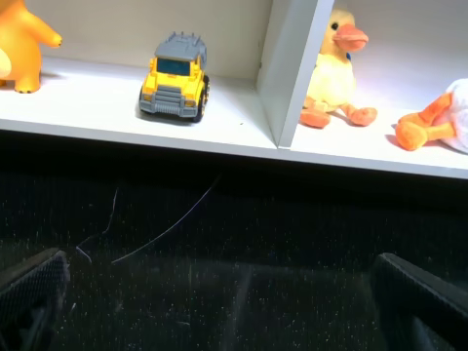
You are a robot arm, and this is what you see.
For a two-finger grasp, how wide is the yellow truck seen at column 175, row 88? Say it as you would aloud.

six centimetres

I'd like the distance from the camera to the yellow plush duck seen at column 333, row 82. Say it as you would aloud.

thirty-four centimetres

What's the camera depth reading for the yellow truck seen at column 175, row 88? Say it as you would aloud.

twenty-nine centimetres

